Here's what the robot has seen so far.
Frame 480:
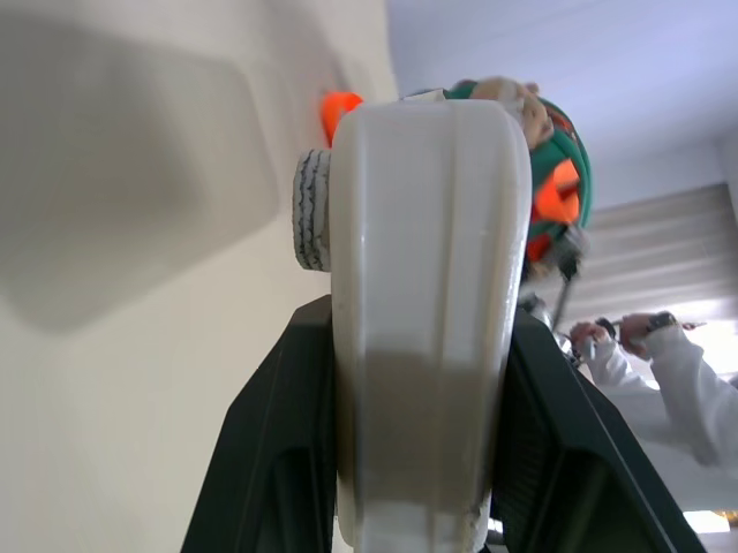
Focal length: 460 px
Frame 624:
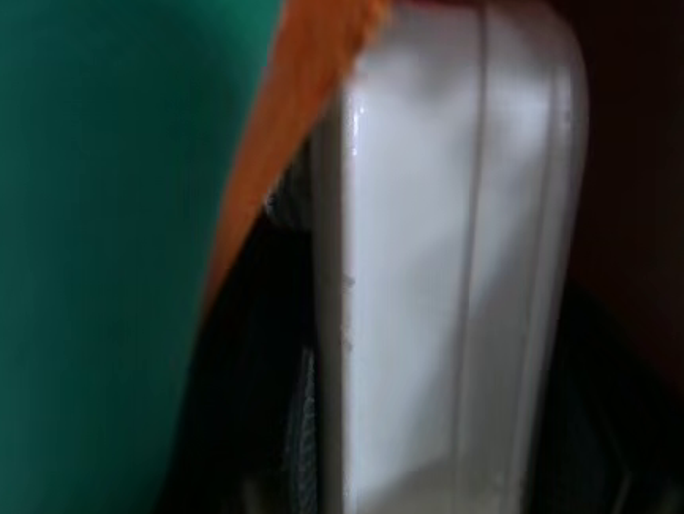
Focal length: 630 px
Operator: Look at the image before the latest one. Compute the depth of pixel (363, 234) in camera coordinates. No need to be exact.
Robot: 0.07 m from the camera.
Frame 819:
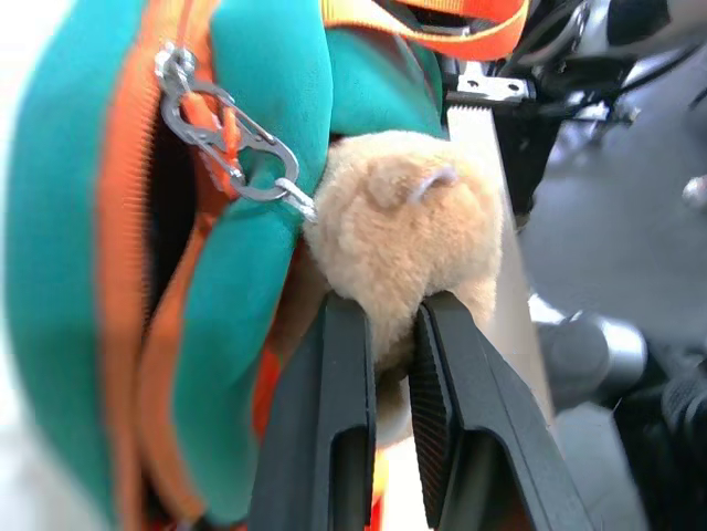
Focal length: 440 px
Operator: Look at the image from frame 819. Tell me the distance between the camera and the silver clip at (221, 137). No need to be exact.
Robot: 0.08 m.
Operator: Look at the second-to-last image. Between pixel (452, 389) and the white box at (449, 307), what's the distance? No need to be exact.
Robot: About 0.01 m, straight-line.
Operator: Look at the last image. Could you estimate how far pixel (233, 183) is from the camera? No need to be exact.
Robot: Looks like 0.09 m.
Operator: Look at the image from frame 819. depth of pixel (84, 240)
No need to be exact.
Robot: 0.08 m, roughly.
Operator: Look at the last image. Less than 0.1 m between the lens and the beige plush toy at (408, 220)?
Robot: Yes.
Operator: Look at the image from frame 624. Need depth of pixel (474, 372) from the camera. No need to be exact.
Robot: Close to 0.06 m.
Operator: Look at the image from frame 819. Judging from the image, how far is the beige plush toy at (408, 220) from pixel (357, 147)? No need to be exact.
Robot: About 0.02 m.
